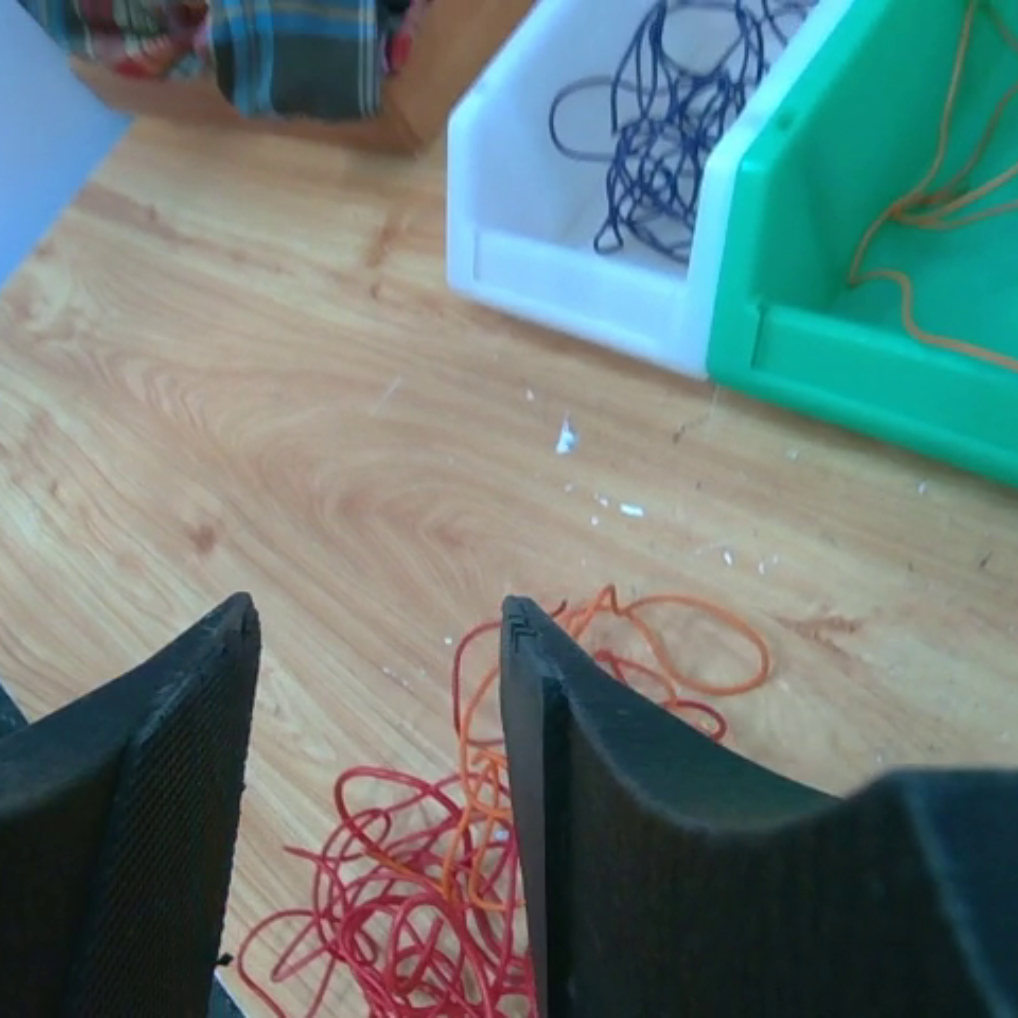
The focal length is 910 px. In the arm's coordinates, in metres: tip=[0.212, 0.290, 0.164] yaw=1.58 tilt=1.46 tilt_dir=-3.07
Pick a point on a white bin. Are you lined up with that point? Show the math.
White bin: pixel (628, 302)
Spot straight below the gripper: (651, 830)
Offset right in the picture ≈ 0.027 m, ignoring height (the point only appears left of the landing spot because of the viewpoint)
Offset up in the picture ≈ 0.159 m
Picture right, in the arm's axes = (cos(yaw), sin(yaw)) = (cos(1.58), sin(1.58)) = (-0.009, 1.000)
Picture up, in the arm's axes = (-sin(yaw), cos(yaw)) = (-1.000, -0.009)
Move = offset right × picture right + offset up × picture up = 0.027 × (-0.009, 1.000) + 0.159 × (-1.000, -0.009) = (-0.159, 0.026) m
Target = tip + move = (0.212, 0.290) + (-0.159, 0.026) = (0.053, 0.316) m
Length of the move = √((-0.159)² + 0.026²) = 0.161 m
Lined up (within 0.02 m)? 0.161 ≥ 0.02, so no
